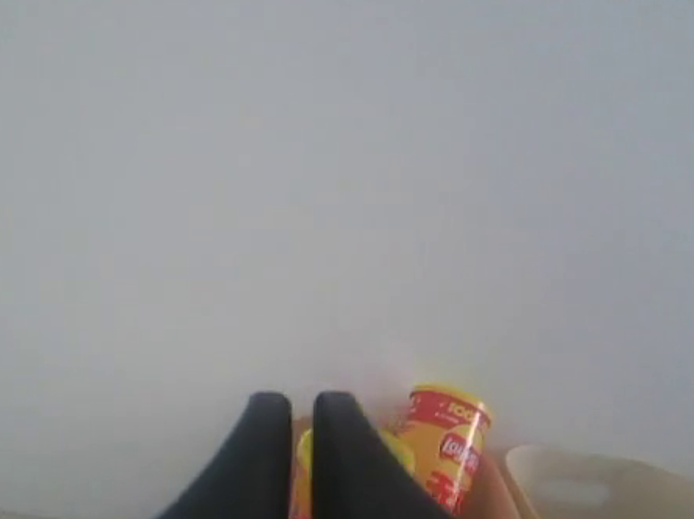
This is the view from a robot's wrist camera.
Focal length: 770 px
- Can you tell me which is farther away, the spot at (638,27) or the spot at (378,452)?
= spot at (638,27)
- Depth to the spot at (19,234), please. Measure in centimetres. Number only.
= 58.9
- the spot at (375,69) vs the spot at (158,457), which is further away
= spot at (158,457)
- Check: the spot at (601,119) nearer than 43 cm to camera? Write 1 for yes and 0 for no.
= 0
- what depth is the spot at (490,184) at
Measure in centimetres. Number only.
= 58.5
